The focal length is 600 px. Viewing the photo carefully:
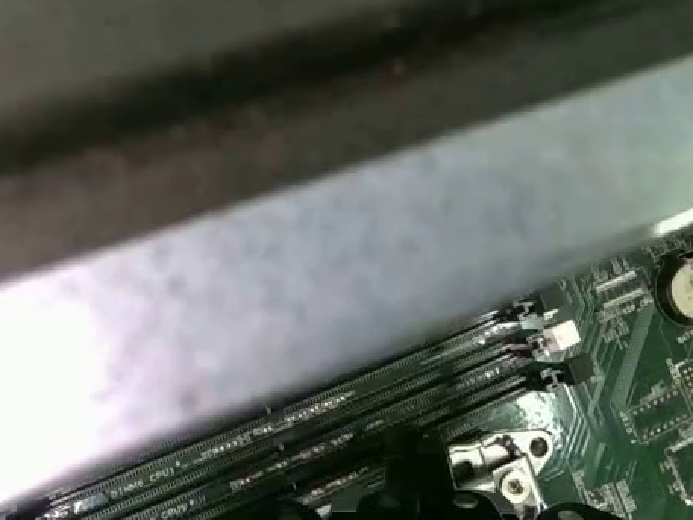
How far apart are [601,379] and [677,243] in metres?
0.051

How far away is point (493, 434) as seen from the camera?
0.169 m

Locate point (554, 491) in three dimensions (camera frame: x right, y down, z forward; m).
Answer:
(0.059, 0.066, 0.171)

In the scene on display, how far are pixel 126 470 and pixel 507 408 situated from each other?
103mm

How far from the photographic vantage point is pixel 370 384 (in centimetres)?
16.7

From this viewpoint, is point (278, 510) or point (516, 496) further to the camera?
point (516, 496)

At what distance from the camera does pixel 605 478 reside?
174 mm

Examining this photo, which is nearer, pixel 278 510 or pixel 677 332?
pixel 278 510

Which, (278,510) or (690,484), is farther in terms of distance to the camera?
(690,484)

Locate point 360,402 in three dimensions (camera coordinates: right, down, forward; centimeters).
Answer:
(0.4, 3.9, 16.6)

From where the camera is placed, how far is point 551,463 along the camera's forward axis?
17.2cm

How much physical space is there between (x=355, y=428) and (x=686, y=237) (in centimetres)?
12.0

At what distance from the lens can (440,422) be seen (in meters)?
0.169

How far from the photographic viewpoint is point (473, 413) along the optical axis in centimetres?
17.0

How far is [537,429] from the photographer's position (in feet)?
0.565

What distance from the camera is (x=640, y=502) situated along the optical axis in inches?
6.86

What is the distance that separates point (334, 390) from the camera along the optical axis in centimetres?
16.6

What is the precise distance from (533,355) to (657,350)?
45 millimetres

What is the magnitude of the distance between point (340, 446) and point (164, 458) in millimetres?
45

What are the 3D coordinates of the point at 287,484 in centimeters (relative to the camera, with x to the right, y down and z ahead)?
(-1.5, 5.9, 16.2)
